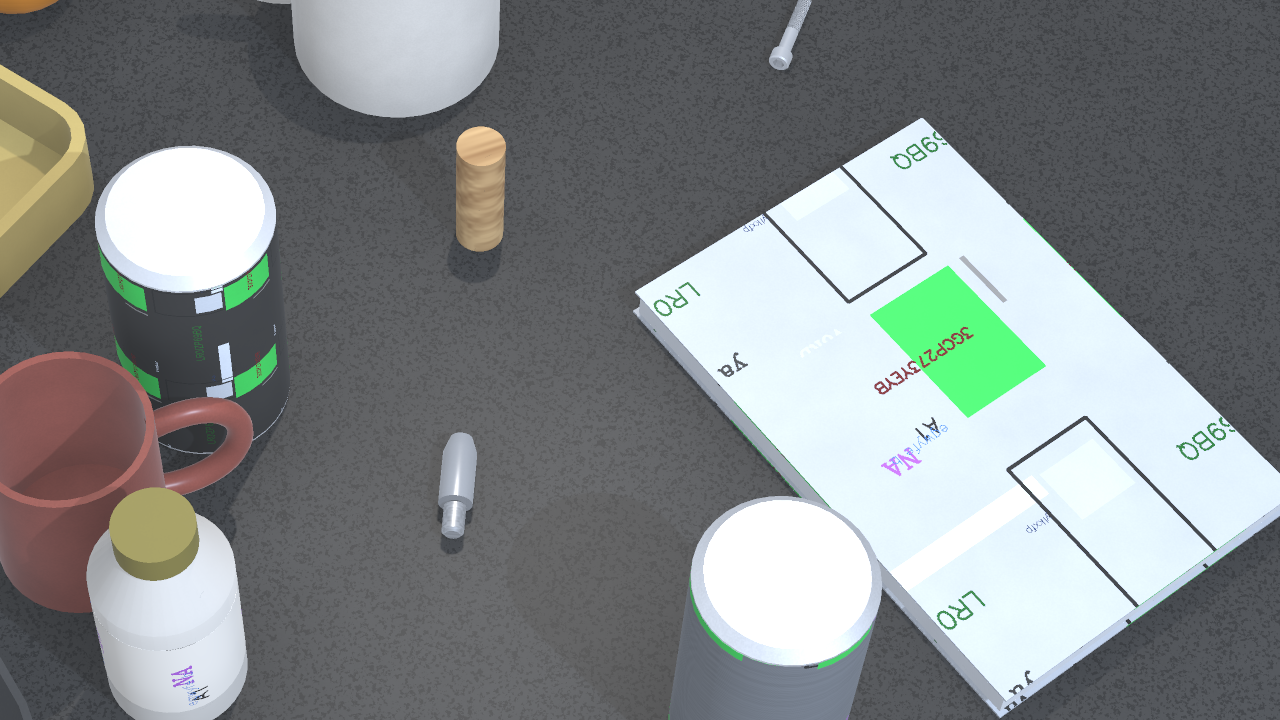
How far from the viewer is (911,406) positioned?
112.9cm

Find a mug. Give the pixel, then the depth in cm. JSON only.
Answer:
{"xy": [80, 452], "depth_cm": 109.7}

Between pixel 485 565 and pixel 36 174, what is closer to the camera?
pixel 485 565

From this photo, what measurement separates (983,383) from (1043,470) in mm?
45

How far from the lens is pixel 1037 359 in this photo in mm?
1145

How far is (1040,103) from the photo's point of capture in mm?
1237

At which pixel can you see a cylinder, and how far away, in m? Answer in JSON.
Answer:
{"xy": [480, 188], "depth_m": 1.139}

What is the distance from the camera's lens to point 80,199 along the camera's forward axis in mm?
1167

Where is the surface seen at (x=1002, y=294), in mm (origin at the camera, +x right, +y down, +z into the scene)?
(150, -27, 1162)

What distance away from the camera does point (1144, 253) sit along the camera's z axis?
1.20 meters

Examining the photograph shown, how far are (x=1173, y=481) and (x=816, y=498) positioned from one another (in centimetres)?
14.2

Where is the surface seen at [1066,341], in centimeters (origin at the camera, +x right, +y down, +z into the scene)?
(17.5, -0.8, 115.1)

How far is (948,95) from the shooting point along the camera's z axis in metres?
1.24

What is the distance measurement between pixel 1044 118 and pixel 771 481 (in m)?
0.23

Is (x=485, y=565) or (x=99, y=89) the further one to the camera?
(x=99, y=89)

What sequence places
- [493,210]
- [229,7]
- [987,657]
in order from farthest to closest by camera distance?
[229,7] > [493,210] > [987,657]

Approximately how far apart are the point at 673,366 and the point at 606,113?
13.3 centimetres

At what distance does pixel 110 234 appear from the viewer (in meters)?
1.02

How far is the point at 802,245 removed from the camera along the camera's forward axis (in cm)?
116.9
